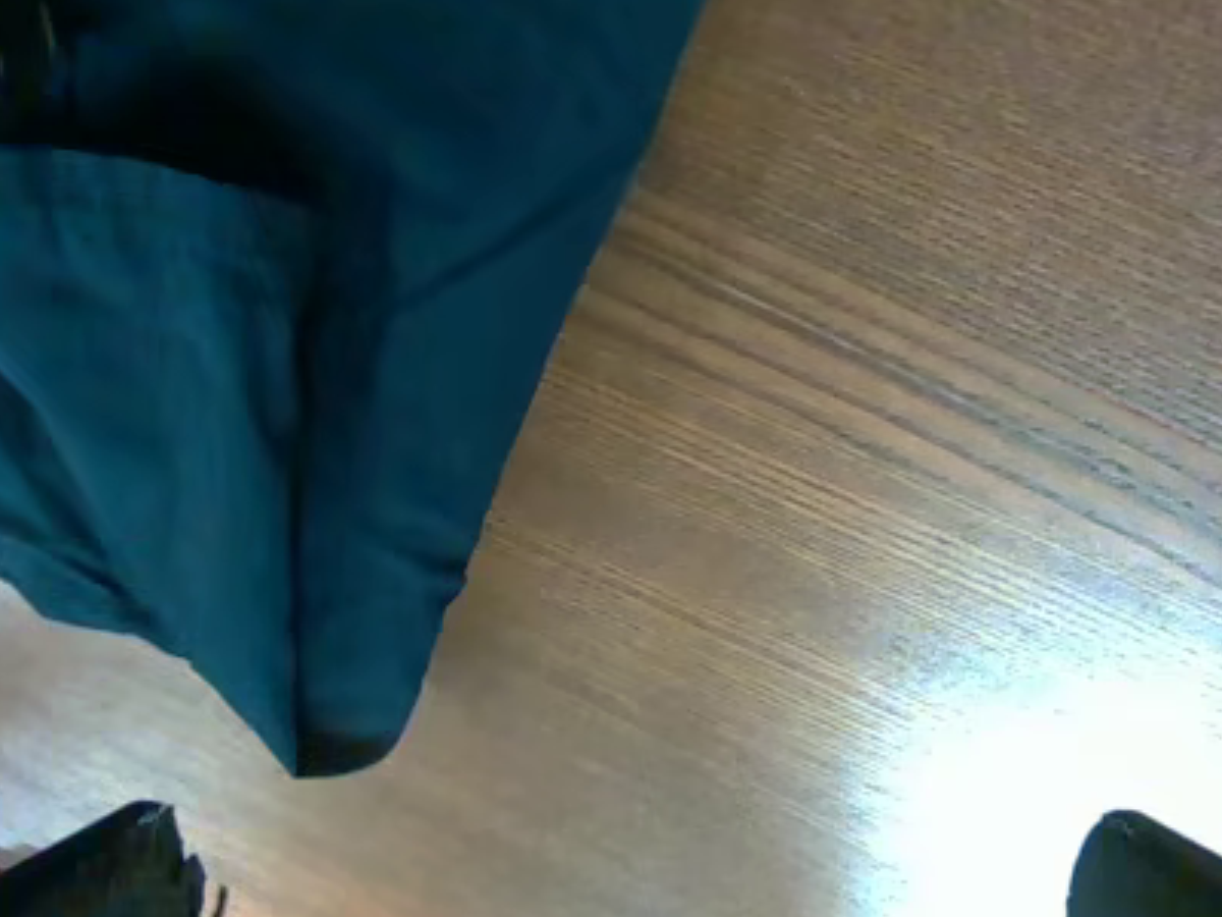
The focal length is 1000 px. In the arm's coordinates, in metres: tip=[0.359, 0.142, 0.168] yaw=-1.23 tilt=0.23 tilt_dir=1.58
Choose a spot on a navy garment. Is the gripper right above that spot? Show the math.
Navy garment: at (193, 395)
Going straight down, the gripper lands at: (784, 397)
Error right in the picture ≈ -0.148 m
Error up in the picture ≈ 0.002 m
Picture right, in the arm's axes = (cos(yaw), sin(yaw)) = (cos(-1.23), sin(-1.23)) = (0.334, -0.942)
Picture up, in the arm's axes = (-sin(yaw), cos(yaw)) = (0.942, 0.334)
Move = error right × picture right + error up × picture up = -0.148 × (0.334, -0.942) + 0.002 × (0.942, 0.334) = (-0.048, 0.140) m
New position = tip + move = (0.359, 0.142) + (-0.048, 0.140) = (0.311, 0.282) m
Distance to move = √((-0.048)² + 0.140²) = 0.148 m
Lined up (within 0.02 m)? 0.148 ≥ 0.02, so no
